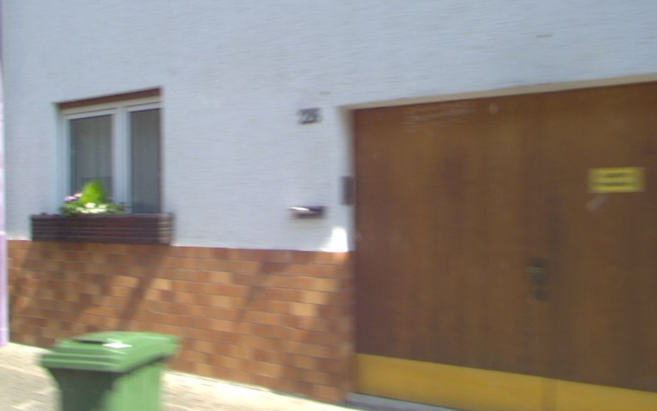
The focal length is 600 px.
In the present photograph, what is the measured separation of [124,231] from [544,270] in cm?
350

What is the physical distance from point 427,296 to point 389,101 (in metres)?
1.42

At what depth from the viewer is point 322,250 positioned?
15.3 feet

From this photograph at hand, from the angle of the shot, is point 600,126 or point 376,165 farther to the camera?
point 376,165

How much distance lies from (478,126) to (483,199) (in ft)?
1.65

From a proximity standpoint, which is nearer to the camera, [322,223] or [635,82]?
[635,82]

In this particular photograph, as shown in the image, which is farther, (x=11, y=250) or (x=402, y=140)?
(x=11, y=250)

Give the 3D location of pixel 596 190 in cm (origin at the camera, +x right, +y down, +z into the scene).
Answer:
(173, -10, 411)

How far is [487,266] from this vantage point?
4386 millimetres

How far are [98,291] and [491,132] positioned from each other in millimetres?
3915

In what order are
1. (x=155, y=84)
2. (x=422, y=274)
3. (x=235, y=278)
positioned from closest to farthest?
(x=422, y=274), (x=235, y=278), (x=155, y=84)

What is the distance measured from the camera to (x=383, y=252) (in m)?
4.72

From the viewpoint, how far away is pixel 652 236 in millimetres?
3967

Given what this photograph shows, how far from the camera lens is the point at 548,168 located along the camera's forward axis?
13.9ft

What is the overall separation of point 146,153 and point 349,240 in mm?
2511

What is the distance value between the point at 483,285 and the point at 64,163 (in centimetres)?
441

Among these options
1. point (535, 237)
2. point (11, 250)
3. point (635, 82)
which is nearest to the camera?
point (635, 82)

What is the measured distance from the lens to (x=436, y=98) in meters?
4.33

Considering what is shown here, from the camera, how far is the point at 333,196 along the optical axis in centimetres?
463

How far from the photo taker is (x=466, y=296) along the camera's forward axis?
175 inches

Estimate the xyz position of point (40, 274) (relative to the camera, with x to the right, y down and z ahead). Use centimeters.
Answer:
(-308, 71, 615)

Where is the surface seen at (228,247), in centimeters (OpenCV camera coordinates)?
(-86, 35, 508)

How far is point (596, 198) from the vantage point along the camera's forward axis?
4.11 m
